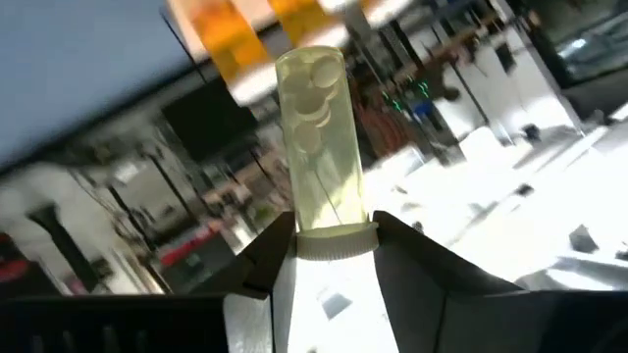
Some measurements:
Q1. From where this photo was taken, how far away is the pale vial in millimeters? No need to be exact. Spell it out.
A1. ninety-four millimetres

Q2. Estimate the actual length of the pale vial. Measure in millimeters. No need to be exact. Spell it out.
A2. sixty-five millimetres

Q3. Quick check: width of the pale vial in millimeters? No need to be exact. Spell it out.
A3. twenty-two millimetres

